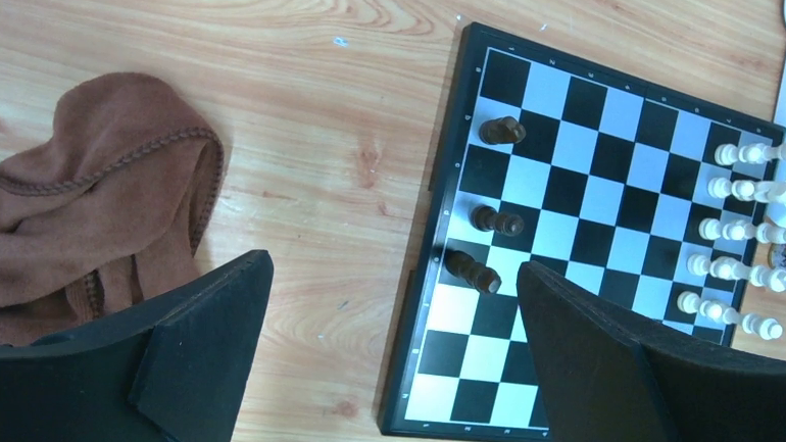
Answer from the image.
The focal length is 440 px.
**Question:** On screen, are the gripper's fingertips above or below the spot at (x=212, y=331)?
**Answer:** above

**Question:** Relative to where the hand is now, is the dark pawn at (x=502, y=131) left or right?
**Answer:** right

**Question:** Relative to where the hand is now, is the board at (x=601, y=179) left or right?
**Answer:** right

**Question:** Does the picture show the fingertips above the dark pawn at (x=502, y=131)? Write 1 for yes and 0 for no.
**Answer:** 0

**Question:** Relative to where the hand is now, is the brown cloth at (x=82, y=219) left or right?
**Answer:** left

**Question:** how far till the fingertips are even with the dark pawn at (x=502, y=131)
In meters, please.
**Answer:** 0.125 m

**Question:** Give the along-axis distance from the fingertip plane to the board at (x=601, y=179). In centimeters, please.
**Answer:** 14.2 cm

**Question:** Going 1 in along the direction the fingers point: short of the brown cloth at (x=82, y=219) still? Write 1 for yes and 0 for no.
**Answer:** 1

